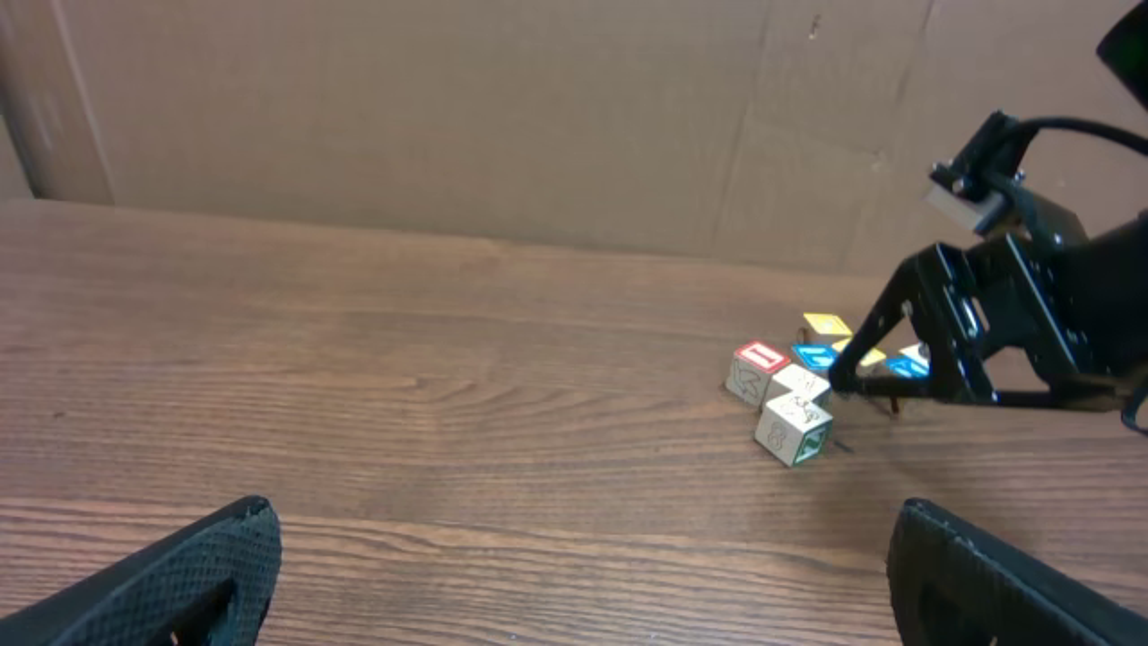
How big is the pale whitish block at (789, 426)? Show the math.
Actual size ≈ 4.3 cm
Edge pixels: (762, 408), (821, 447)
Size in pixels = sqrt((821 - 762)^2 + (447 - 408)^2) = 71 px
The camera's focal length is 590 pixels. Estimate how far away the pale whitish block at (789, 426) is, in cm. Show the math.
Distance from the camera = focal length * actual size / size in pixels = 590 * 4.3 / 71 = 35.7 cm
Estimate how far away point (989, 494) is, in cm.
35.4
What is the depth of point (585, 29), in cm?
52.9
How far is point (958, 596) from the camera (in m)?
0.071
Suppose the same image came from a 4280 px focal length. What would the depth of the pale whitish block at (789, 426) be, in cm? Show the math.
Distance from the camera = focal length * actual size / size in pixels = 4280 * 4.3 / 71 = 259.2 cm
